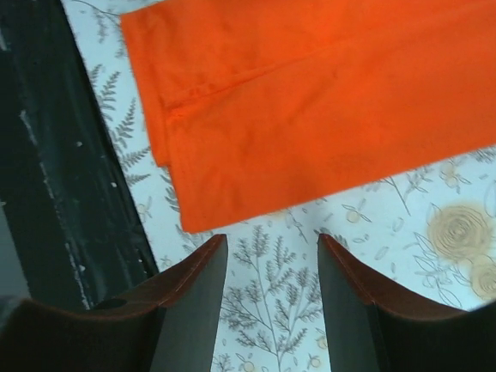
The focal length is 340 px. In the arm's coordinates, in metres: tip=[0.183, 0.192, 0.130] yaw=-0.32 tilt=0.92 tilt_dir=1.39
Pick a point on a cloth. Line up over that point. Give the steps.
Cloth: at (241, 70)
Spot straight below the gripper: (299, 228)
Gap right in the picture ≈ -0.046 m
Gap up in the picture ≈ 0.125 m
Picture right, in the arm's axes = (cos(yaw), sin(yaw)) = (cos(-0.32), sin(-0.32)) = (0.949, -0.315)
Picture up, in the arm's axes = (-sin(yaw), cos(yaw)) = (0.315, 0.949)
Move = gap right * picture right + gap up * picture up = -0.046 * (0.949, -0.315) + 0.125 * (0.315, 0.949) = (-0.004, 0.133) m
Goal = tip + move = (0.183, 0.192) + (-0.004, 0.133) = (0.179, 0.325) m
Length of the move = sqrt((-0.004)^2 + 0.133^2) = 0.133 m
Lined up to begin with (within 0.02 m)? 0.133 >= 0.02, so no
